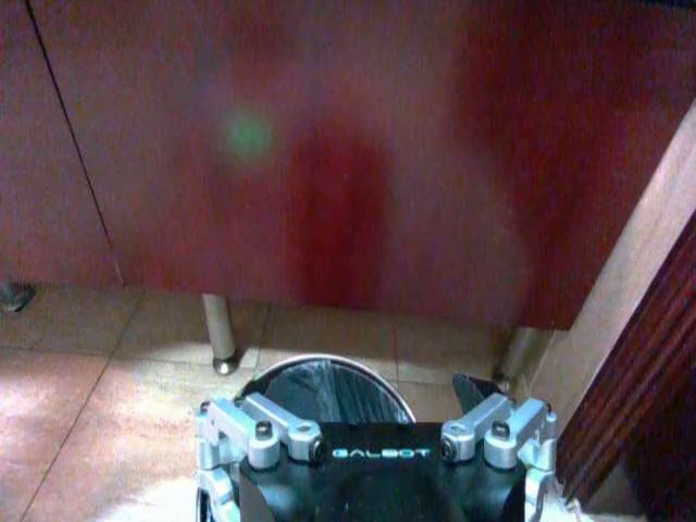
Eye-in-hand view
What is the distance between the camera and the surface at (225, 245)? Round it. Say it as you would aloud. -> fifty-five centimetres
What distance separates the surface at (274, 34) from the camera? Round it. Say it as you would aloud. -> forty centimetres
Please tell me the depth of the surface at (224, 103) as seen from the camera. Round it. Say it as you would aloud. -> forty-four centimetres
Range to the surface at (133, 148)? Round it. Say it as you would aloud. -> forty-seven centimetres
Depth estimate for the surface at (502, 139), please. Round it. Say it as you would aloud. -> forty-five centimetres
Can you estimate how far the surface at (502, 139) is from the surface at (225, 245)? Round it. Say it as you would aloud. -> forty-one centimetres
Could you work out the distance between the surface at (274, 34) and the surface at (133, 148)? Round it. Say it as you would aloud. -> twenty-three centimetres
